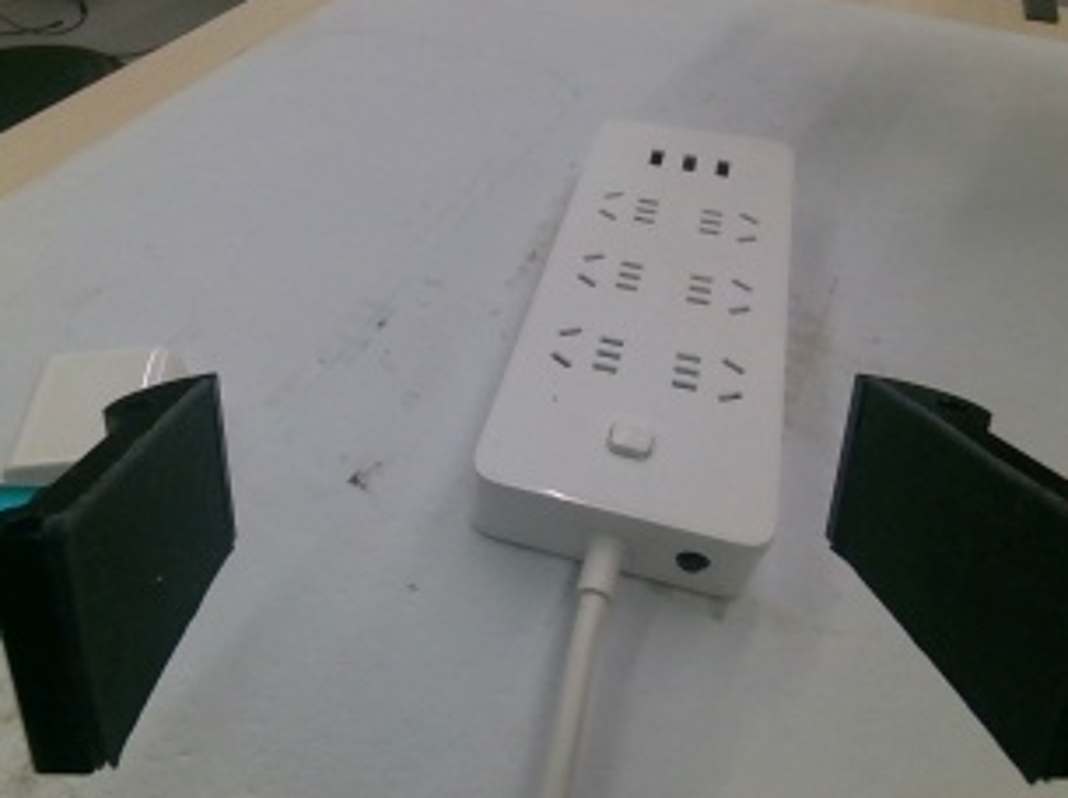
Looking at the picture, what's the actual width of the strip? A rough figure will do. 88 mm
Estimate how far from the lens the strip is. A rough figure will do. 261 mm
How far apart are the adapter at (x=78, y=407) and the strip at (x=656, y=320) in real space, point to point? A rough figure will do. 201 mm
